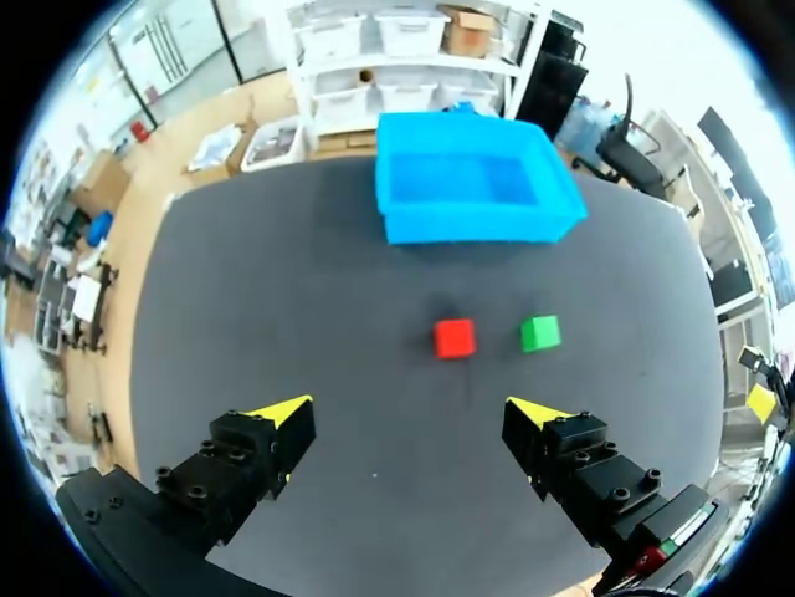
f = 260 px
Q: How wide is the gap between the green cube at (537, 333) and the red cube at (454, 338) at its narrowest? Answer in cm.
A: about 5.0 cm
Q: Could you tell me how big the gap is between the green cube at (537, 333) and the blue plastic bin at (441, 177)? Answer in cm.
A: about 9.4 cm
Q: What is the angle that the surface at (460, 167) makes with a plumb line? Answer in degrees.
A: about 88°
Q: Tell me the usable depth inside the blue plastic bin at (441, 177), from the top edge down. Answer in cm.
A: about 6.9 cm
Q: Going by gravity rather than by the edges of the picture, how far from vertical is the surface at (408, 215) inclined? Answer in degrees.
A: about 4°
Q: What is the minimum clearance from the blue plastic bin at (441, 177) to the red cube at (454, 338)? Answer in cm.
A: about 9.0 cm
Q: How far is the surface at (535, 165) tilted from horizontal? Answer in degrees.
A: about 87°
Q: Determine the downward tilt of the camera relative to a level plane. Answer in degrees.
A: about 72°
